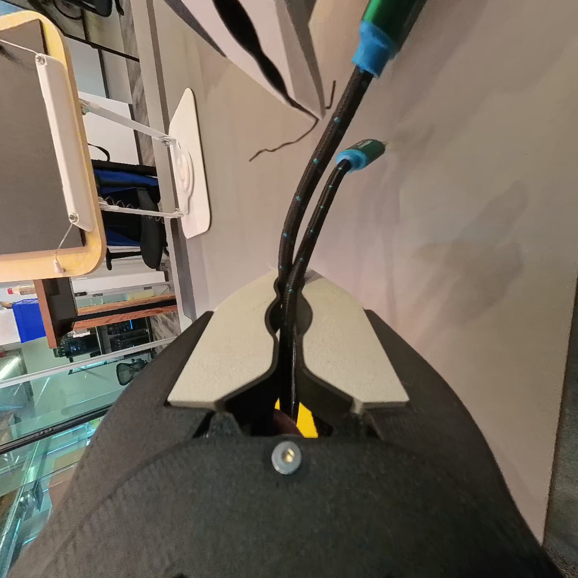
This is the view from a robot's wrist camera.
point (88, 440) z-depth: 4.07 m
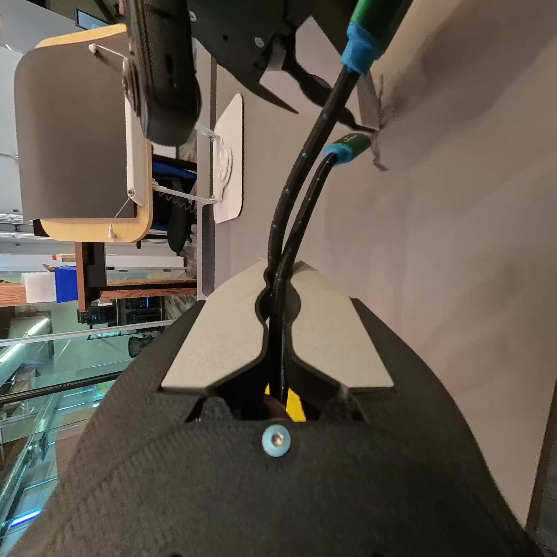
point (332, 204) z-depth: 0.25 m
